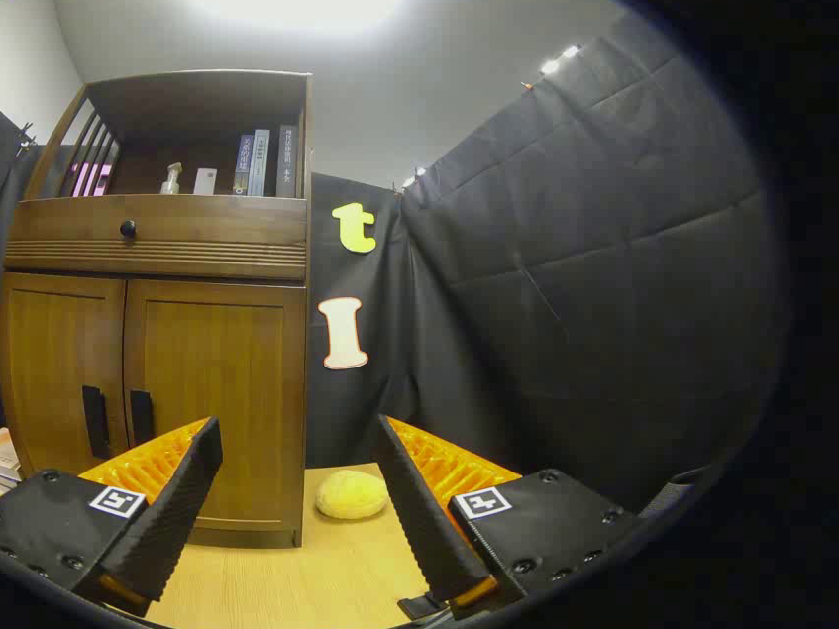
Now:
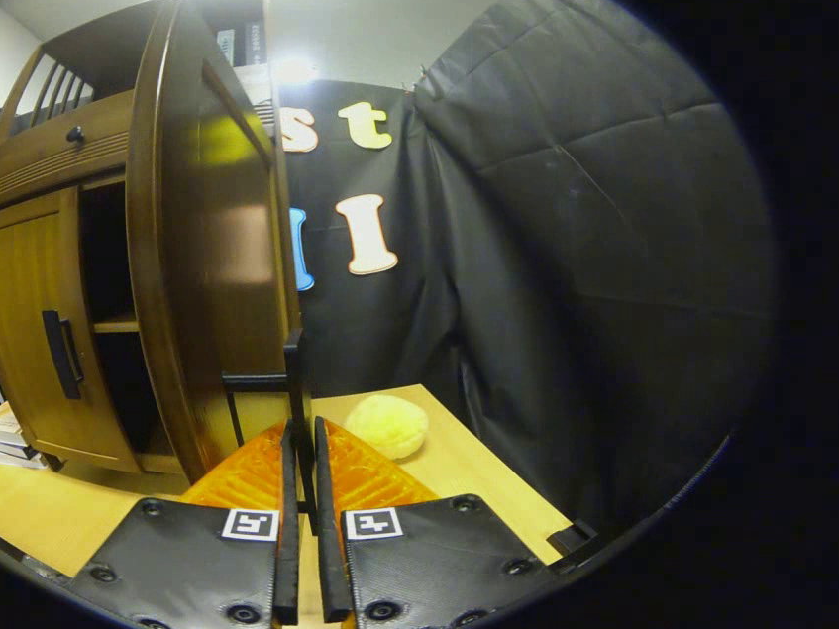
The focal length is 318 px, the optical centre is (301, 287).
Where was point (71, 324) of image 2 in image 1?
[106, 399]
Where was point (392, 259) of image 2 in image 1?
[363, 357]
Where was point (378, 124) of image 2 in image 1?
[366, 227]
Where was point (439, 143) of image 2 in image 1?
[418, 251]
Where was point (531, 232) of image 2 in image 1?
[489, 343]
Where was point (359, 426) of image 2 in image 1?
[331, 492]
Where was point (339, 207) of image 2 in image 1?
[321, 307]
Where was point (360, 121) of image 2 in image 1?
[350, 223]
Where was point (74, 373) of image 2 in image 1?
[104, 440]
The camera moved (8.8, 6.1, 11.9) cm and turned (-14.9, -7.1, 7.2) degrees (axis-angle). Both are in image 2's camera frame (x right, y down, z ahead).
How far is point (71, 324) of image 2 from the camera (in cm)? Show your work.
Same point in image 1: (106, 399)
Lens distortion: too large to triangulate
Estimated depth ≈ 36.2 cm
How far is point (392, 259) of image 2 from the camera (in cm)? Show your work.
Same point in image 1: (363, 357)
Lens distortion: too large to triangulate
Estimated depth ≈ 117.7 cm
